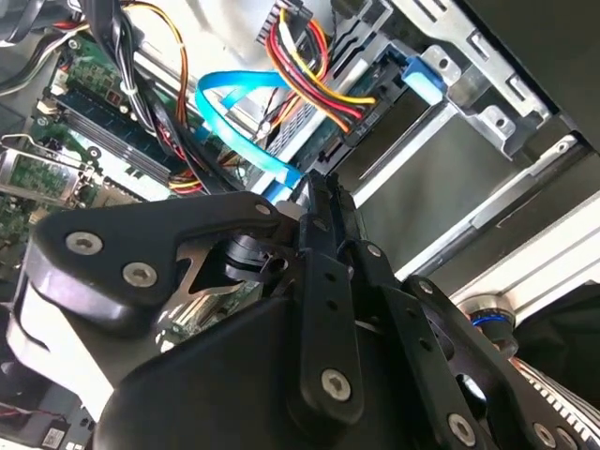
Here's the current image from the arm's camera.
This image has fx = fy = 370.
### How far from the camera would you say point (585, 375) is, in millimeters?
Approx. 658 mm

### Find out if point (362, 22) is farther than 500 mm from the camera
No

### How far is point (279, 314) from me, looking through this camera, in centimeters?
Approx. 8.1 cm

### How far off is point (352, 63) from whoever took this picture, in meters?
Approx. 0.157 m

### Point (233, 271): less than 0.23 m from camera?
Yes

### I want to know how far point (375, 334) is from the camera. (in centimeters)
Approx. 9.0 cm

